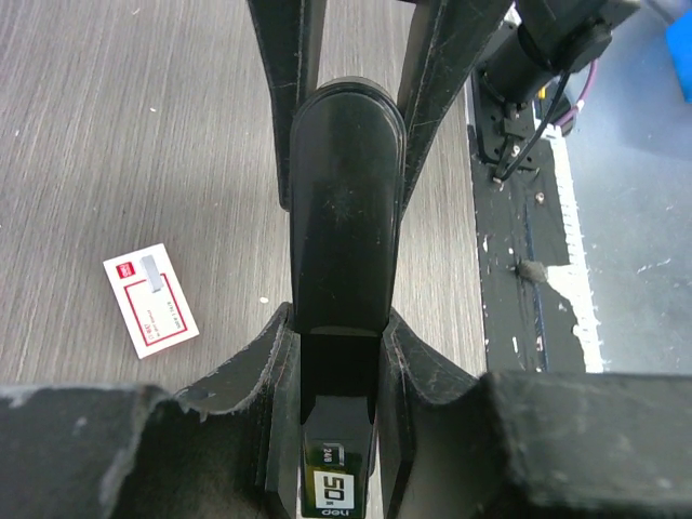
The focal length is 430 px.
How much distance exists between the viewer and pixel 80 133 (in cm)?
30.5

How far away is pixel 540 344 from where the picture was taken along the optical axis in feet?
1.242

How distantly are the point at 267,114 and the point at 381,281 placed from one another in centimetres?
29.6

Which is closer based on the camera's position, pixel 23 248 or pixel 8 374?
pixel 8 374

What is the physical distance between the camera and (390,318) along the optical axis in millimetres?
121

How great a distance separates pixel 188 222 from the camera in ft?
1.022

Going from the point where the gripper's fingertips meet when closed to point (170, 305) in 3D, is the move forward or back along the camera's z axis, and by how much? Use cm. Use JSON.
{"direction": "forward", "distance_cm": 12.9}

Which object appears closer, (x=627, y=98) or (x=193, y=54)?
(x=193, y=54)

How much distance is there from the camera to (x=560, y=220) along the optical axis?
0.435 m

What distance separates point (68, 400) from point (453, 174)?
40.7 cm

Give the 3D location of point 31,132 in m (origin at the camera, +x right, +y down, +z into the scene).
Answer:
(-0.221, -0.091, 0.294)

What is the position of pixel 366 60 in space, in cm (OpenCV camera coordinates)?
(1.9, -20.0, 41.8)

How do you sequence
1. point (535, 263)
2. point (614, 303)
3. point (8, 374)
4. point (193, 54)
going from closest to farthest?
point (8, 374) → point (193, 54) → point (535, 263) → point (614, 303)

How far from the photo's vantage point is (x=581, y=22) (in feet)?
1.105

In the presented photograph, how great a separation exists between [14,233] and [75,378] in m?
0.104

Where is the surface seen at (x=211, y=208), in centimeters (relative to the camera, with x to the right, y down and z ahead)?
(-10.2, -4.0, 32.0)

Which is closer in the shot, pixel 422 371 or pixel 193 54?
pixel 422 371

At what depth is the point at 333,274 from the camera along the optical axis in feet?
0.350

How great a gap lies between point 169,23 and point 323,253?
1.163ft

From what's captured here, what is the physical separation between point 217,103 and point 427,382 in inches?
13.16

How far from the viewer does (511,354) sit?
0.367 m

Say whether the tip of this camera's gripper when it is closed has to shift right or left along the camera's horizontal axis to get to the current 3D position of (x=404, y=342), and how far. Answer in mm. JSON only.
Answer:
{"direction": "right", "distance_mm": 17}

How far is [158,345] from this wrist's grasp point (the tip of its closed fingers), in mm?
171

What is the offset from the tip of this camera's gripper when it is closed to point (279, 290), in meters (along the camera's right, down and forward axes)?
(-0.047, 0.003, 0.169)

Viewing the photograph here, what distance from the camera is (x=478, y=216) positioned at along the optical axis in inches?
15.86

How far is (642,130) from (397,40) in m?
0.341

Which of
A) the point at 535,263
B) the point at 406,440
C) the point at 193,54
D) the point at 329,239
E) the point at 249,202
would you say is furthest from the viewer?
the point at 535,263
